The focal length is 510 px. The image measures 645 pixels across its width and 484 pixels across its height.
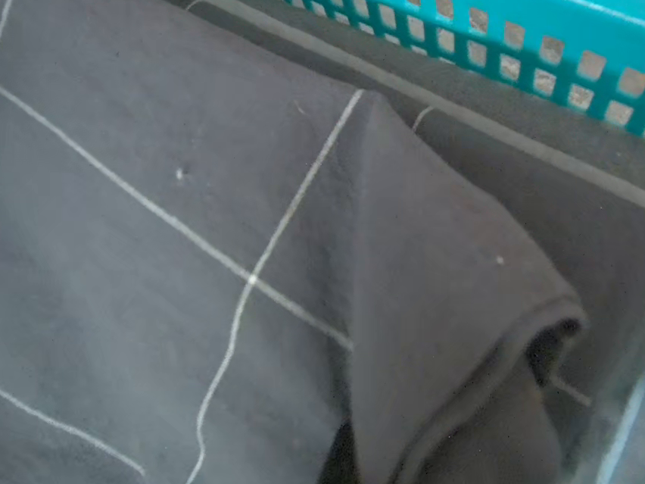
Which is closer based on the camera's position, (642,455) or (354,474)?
(354,474)

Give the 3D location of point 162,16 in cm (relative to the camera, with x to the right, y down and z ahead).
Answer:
(-3.8, -5.1, 12.5)

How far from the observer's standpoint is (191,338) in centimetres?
11.9

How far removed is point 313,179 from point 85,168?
5.6cm

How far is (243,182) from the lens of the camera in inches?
4.39

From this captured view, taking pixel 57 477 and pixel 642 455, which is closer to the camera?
pixel 642 455

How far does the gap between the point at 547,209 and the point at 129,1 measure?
11.0 centimetres

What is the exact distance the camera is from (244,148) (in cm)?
11.2

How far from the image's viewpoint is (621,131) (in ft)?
0.376

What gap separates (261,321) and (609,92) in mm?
93

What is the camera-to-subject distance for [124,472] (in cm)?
14.2

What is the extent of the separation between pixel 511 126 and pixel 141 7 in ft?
0.311

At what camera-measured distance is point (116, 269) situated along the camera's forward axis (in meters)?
0.126

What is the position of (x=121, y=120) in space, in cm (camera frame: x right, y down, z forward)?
(-4.5, -2.7, 12.3)

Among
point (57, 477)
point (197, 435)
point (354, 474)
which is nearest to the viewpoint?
point (354, 474)

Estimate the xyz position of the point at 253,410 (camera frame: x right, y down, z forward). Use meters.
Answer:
(-0.013, 0.032, 0.115)

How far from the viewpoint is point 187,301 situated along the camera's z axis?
118 millimetres

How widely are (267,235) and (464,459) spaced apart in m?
0.056

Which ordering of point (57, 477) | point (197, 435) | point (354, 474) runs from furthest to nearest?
1. point (57, 477)
2. point (197, 435)
3. point (354, 474)

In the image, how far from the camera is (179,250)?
11.7 centimetres

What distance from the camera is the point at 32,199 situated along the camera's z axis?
0.137 metres

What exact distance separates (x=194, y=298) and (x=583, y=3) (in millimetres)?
101

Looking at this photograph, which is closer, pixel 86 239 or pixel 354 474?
pixel 354 474
